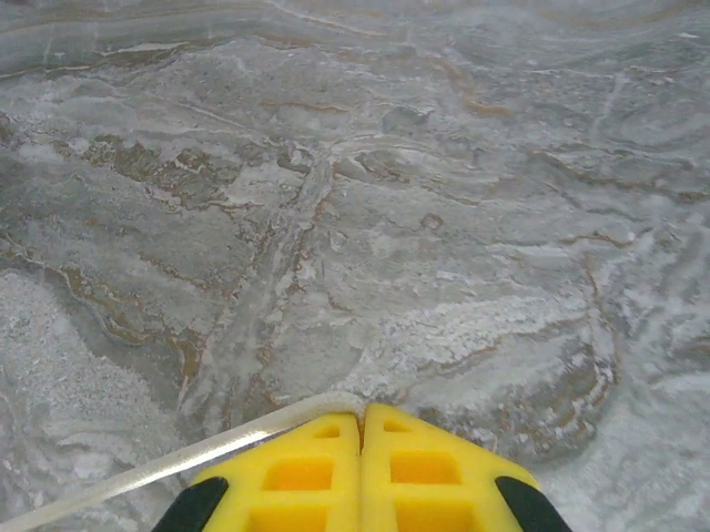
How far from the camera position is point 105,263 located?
29.7 cm

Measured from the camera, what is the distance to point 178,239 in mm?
297

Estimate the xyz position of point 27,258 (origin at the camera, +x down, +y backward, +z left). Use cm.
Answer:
(-0.5, -30.4, 23.3)

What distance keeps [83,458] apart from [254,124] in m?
0.25

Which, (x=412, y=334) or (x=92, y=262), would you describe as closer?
(x=412, y=334)

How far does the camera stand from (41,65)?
34.4 centimetres

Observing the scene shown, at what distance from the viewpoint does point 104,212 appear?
0.31 meters

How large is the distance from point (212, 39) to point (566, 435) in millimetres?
371

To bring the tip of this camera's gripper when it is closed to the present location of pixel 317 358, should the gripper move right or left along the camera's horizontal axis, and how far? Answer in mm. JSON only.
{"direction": "left", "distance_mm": 25}

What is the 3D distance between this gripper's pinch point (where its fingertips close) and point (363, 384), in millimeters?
173

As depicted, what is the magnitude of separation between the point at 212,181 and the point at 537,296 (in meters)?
0.23

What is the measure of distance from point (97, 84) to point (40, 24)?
84 millimetres

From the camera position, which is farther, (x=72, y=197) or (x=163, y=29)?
(x=163, y=29)

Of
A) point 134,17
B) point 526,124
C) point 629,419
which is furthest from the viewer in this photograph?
point 134,17

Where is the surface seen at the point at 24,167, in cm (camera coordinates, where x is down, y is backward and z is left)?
(-7.4, -32.2, 24.9)

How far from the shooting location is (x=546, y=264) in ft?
0.89

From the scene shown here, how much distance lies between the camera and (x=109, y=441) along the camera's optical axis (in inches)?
10.53

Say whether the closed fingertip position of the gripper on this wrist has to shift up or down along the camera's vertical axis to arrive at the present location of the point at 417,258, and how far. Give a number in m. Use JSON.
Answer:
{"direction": "up", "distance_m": 0.040}

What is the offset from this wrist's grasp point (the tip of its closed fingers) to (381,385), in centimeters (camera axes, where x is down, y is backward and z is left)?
(3.6, -16.8, -1.4)

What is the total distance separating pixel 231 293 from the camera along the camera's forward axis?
0.932ft

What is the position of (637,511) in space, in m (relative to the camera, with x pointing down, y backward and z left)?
(0.133, -0.233, -0.153)

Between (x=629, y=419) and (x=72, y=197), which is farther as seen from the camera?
(x=72, y=197)

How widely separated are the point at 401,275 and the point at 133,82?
0.26m

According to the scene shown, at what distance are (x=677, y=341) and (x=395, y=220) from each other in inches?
7.19

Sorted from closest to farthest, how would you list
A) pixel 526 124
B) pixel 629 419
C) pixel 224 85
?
pixel 629 419 < pixel 526 124 < pixel 224 85

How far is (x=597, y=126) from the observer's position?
0.29 meters

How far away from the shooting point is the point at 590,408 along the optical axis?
0.25m
